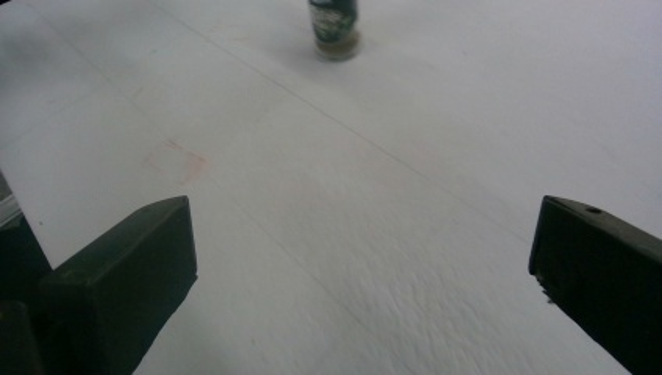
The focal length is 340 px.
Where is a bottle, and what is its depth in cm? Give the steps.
Position in the image: (336, 30)
Edge pixels: (315, 30), (355, 27)
Apparent size = sqrt((355 - 315)^2 + (30 - 27)^2) = 40 px
Physical size ≈ 3.1 cm
Depth = focal length * physical size / apparent size = 340 * 3.1 / 40 = 26.4 cm
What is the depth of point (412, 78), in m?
0.260
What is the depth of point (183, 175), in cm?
23.8
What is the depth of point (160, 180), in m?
0.239
